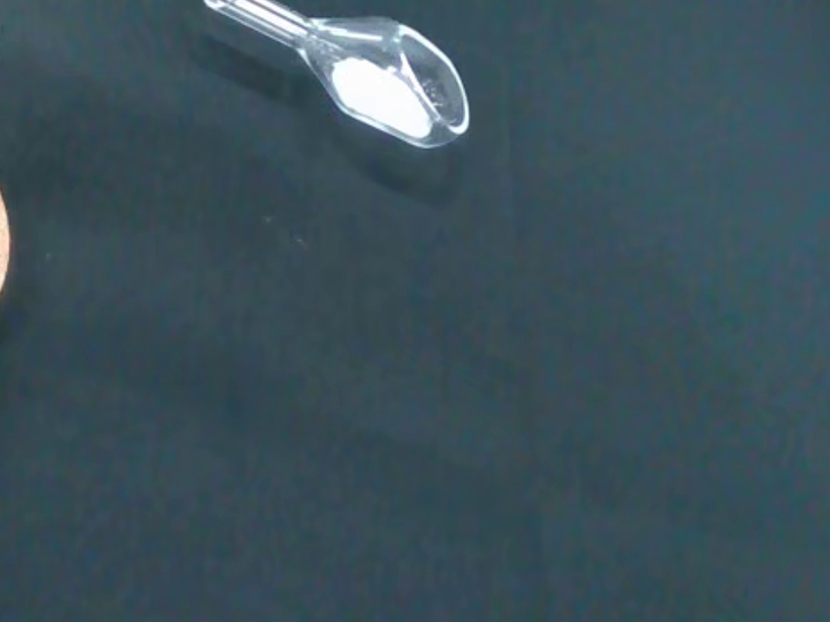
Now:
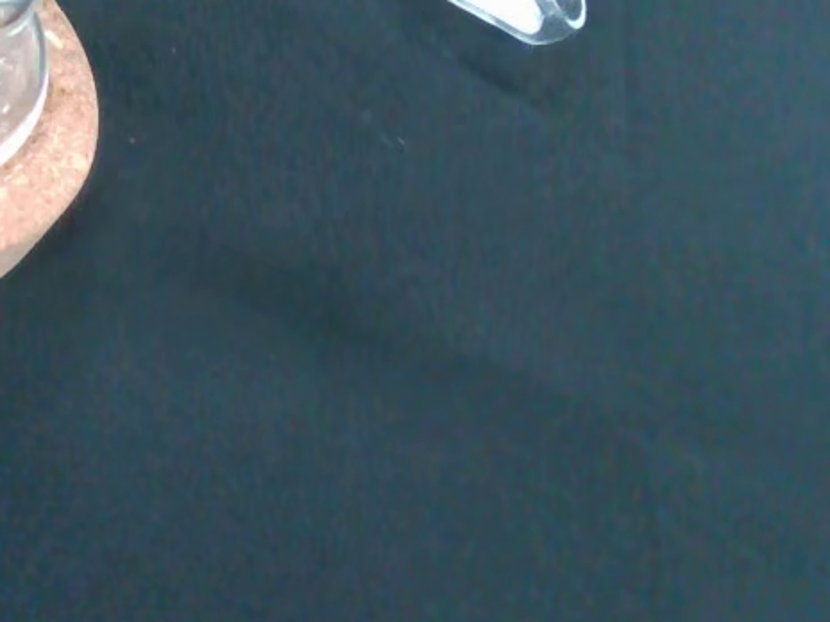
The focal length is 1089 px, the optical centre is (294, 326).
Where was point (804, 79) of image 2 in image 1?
[687, 163]
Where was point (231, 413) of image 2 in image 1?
[141, 495]
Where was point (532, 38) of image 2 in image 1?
[422, 142]
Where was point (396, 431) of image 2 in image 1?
[297, 505]
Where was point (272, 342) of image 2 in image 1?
[180, 428]
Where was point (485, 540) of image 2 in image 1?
[383, 601]
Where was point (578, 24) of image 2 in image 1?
[461, 129]
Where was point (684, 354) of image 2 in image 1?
[572, 422]
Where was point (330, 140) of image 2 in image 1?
[233, 243]
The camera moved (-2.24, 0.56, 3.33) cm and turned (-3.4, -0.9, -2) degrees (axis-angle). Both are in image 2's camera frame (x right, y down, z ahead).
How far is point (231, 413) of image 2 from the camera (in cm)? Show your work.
Match in image 1: (141, 495)
Lens distortion: small
With the camera's turn undone = (141, 495) rotated by (3.4, 0.9, 2) degrees = (155, 424)
Shift in x = 155 - 231 = -76 px
Pixels from centre = 155 - 294 = -139 px
Depth = (focal length * move right - pixels from centre * move ahead) / shift = (1089 * (-2.24) - (-139) * 3.33) / (-76) = (-2439.36 - (-462.87)) / (-76) = -1976.49 / (-76) = 26.0 cm
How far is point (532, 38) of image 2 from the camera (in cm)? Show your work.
Match in image 1: (422, 142)
Lens distortion: small
With the camera's turn undone = (422, 142) rotated by (3.4, 0.9, 2) degrees = (449, 79)
Shift in x = 449 - 532 = -83 px
Pixels from centre = 449 - 294 = 155 px
Depth = (focal length * move right - pixels from centre * move ahead) / shift = (1089 * (-2.24) - 155 * 3.33) / (-83) = (-2439.36 - 516.15) / (-83) = -2955.51 / (-83) = 35.6 cm
